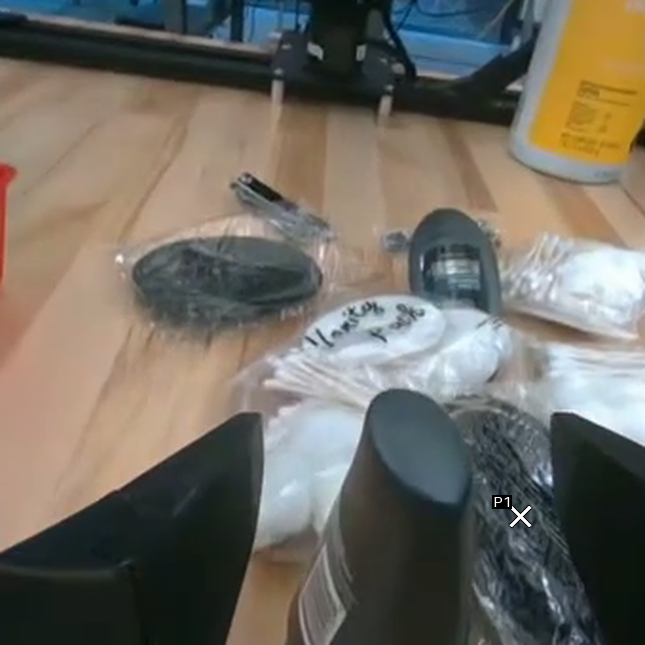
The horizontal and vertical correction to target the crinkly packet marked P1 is 0.039 metres right and 0.063 metres down.
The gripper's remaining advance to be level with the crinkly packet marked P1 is 0.062 metres.
